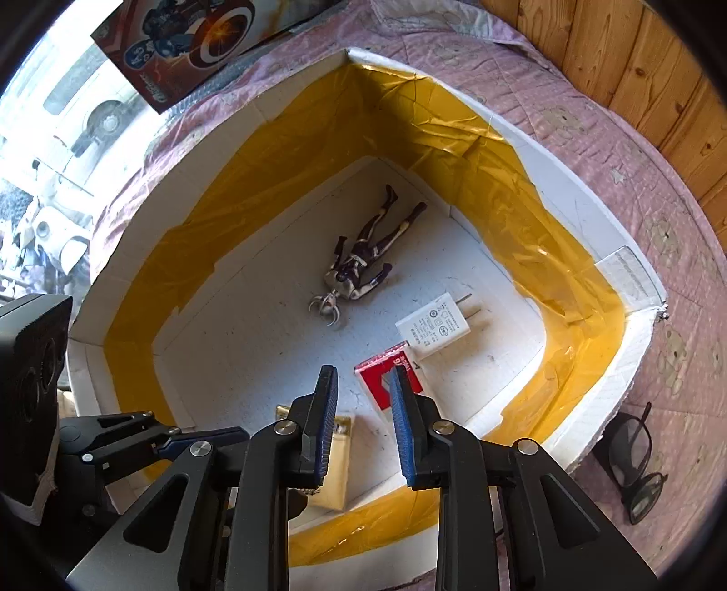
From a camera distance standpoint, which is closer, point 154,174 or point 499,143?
point 499,143

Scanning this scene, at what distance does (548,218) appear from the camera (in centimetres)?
11.2

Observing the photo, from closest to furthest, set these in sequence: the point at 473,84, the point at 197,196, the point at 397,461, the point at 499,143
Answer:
1. the point at 499,143
2. the point at 197,196
3. the point at 397,461
4. the point at 473,84

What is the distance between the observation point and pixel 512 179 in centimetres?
11.7

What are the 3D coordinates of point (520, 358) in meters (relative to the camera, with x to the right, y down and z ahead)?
(0.119, 0.042, 0.179)

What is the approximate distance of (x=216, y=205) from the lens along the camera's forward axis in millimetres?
176

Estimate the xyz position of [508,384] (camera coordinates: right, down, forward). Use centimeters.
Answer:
(10.8, 6.1, 17.7)

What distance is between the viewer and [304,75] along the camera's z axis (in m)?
0.13

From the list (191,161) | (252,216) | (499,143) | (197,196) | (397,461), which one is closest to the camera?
(499,143)

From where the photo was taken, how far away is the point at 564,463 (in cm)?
6.1

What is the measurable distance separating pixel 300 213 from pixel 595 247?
22.5cm

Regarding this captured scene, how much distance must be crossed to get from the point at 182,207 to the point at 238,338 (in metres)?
0.12

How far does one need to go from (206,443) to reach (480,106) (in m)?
0.17

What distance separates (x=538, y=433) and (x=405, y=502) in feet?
0.27

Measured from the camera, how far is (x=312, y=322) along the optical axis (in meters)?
0.22

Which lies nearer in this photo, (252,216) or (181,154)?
(252,216)

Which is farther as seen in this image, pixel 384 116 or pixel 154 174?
pixel 154 174

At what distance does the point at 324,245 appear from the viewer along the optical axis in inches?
9.07

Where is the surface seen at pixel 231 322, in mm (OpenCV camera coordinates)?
(-116, 19, 234)

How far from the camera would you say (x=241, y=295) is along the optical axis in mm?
238

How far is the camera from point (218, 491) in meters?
0.06

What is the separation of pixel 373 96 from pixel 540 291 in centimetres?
17.5

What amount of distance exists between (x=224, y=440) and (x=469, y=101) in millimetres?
228
